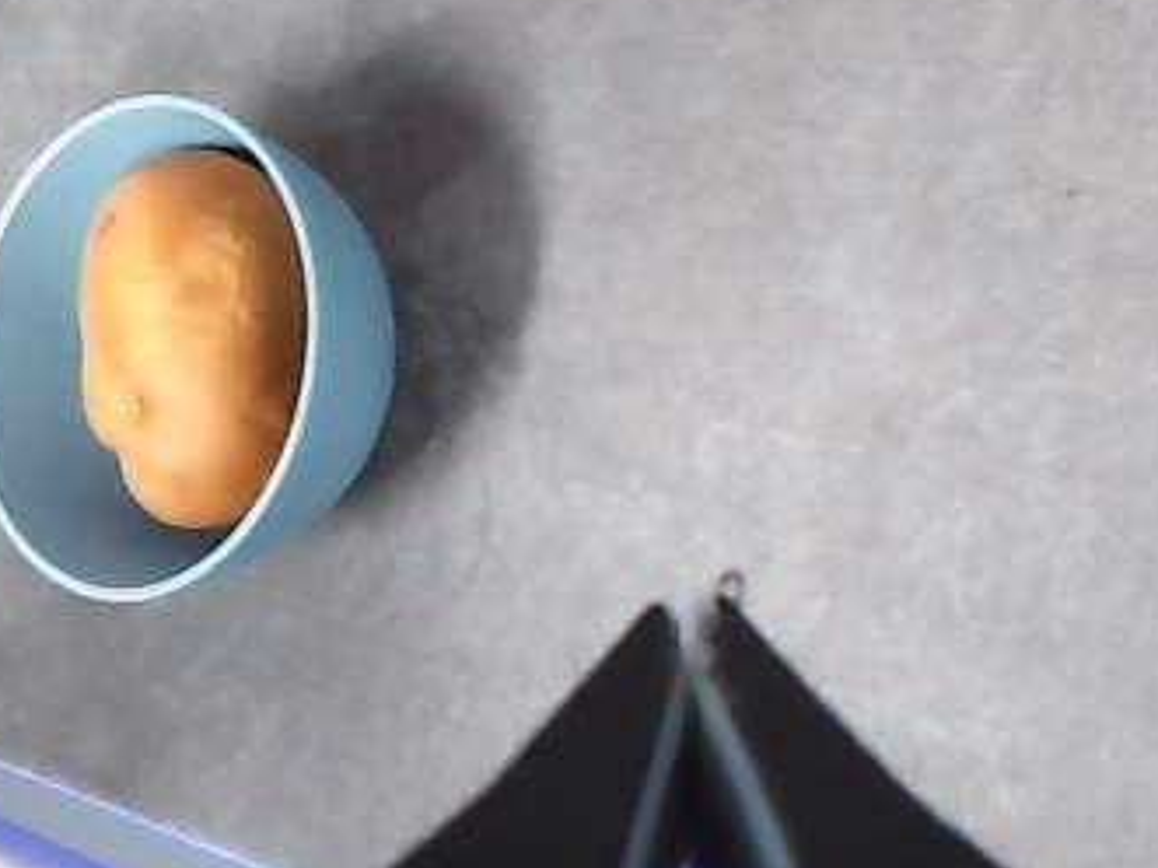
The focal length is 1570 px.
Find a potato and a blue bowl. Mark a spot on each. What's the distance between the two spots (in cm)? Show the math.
Potato: at (190, 288), depth ≈ 36.8 cm
Blue bowl: at (50, 477), depth ≈ 40.2 cm
Offset across the image ≈ 6.6 cm
Depth offset = 40.2 − 36.8 = 3.4 cm
Distance = √(offset across the image² + depth offset²) = √(6.6² + 3.4²) = 7.4 cm
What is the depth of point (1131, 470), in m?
0.315
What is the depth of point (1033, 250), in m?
0.329
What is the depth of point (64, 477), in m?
0.405
